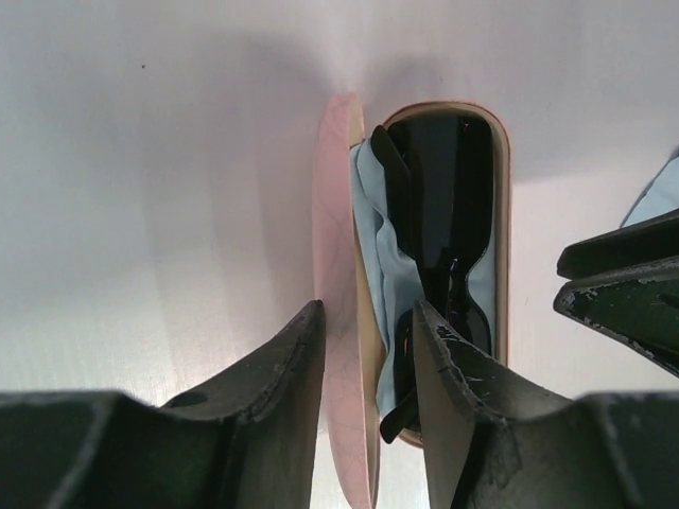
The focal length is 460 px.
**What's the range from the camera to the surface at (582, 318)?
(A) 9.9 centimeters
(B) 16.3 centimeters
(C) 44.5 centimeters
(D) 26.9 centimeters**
B

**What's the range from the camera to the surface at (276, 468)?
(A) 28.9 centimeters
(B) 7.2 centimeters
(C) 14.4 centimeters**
B

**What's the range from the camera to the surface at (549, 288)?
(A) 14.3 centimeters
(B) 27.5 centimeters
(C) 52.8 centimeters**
B

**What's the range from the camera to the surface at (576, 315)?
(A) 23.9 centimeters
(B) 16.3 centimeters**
B

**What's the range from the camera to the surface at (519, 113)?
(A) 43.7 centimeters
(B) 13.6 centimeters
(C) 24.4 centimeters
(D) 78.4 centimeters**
C

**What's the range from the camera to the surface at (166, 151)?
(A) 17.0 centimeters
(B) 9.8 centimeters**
A

